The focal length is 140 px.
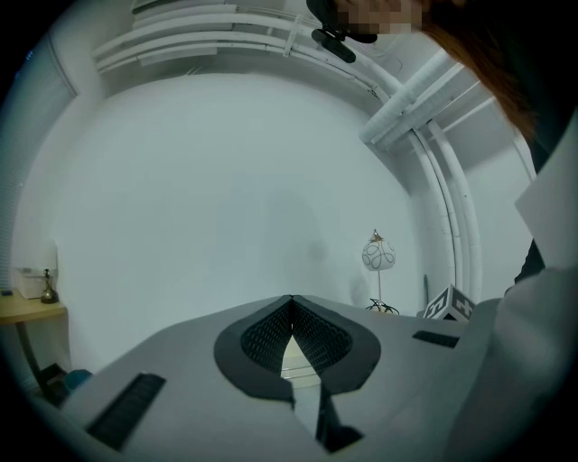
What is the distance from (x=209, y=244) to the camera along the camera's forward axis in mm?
495

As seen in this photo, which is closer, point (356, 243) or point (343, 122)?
point (356, 243)

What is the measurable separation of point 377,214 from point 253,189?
78.3cm

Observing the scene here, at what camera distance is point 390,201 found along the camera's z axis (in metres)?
0.886

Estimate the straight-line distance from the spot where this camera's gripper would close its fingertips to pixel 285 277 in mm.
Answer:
469

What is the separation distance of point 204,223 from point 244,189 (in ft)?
0.731

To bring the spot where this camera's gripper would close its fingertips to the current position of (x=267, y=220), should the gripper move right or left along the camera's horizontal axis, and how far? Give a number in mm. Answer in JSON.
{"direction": "left", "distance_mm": 101}

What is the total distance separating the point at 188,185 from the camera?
1.659 ft

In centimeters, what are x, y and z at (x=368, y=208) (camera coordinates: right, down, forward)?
(50.5, -14.1, 78.7)

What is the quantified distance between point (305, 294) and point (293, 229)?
0.970 feet

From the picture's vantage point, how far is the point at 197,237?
48.3cm

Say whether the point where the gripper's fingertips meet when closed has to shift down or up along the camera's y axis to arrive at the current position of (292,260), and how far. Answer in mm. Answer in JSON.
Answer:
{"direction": "down", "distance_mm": 74}

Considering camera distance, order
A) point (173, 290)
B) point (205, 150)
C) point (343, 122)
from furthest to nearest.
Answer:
point (343, 122) > point (205, 150) > point (173, 290)

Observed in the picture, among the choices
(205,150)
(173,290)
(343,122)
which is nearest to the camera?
(173,290)

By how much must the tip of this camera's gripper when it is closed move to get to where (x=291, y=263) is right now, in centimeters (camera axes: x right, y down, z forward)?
(0.0, 8.9, 46.5)

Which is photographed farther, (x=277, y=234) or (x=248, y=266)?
(x=277, y=234)

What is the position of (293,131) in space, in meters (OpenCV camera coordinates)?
(0.023, -0.621, 0.735)

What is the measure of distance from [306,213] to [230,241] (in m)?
0.364

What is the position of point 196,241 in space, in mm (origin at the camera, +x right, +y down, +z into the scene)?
(-369, 41, 480)

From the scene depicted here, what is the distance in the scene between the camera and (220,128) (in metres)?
0.601

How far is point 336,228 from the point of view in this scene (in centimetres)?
67.9

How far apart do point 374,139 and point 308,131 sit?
0.736 metres

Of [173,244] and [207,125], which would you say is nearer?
[173,244]

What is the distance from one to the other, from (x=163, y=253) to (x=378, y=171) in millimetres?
1425

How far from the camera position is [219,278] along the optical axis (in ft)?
1.576

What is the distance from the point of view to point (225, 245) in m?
0.512

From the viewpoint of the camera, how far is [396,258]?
79.2 cm
